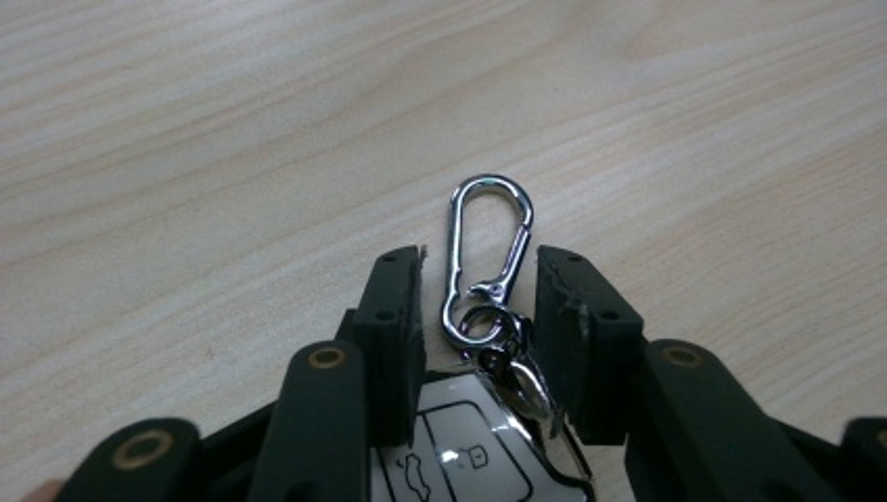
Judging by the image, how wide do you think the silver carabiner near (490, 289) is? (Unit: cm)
1.8 centimetres
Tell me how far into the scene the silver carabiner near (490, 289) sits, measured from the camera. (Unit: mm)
112 millimetres
